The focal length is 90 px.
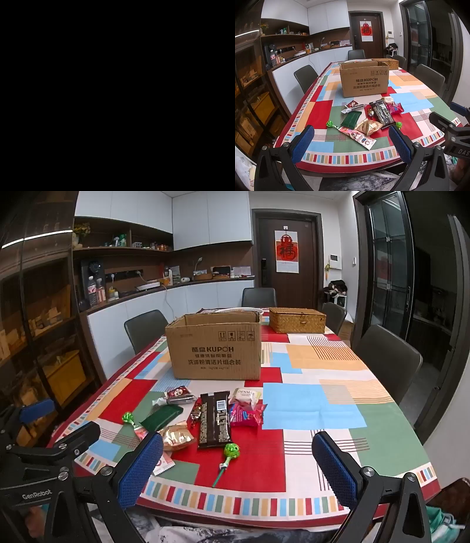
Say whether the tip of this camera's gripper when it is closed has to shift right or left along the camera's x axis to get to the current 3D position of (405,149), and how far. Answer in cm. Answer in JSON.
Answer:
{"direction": "right", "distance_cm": 4.9}

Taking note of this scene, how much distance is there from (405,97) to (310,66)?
3.801 ft

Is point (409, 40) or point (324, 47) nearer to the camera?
point (409, 40)

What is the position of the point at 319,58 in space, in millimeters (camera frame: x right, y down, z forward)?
(-828, -1057, 2019)

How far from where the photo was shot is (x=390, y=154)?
8.01 inches

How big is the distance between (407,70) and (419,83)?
5.710ft

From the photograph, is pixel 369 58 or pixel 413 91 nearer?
pixel 413 91

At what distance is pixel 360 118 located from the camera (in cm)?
33.8

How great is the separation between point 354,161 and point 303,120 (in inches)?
10.82

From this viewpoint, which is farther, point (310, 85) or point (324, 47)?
point (324, 47)

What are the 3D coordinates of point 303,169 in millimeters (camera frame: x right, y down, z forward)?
(-140, 202, 177)

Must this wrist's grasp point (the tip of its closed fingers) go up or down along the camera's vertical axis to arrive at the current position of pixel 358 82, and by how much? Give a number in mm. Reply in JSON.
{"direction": "up", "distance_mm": 115}

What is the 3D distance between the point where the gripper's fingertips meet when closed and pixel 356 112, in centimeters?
22.6

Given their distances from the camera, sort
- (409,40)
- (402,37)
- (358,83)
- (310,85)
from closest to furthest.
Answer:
(358,83), (310,85), (409,40), (402,37)

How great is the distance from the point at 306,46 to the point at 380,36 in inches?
81.02

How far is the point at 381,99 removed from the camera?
0.365m

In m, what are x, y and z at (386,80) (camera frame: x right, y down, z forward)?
(0.174, -0.094, 0.412)

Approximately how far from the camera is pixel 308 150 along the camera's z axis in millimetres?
235

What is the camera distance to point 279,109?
0.918 metres

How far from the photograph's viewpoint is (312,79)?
103.9 cm

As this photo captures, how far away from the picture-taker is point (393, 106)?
0.328 m

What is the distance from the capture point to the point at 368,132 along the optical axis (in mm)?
246

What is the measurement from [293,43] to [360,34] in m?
1.793

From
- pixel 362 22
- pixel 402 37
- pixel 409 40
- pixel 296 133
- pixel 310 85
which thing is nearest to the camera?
pixel 296 133

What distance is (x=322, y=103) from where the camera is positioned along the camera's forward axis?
0.444m

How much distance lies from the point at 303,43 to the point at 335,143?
266.9 centimetres

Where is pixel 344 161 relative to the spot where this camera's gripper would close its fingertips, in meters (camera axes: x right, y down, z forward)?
(-0.021, 0.134, 0.075)
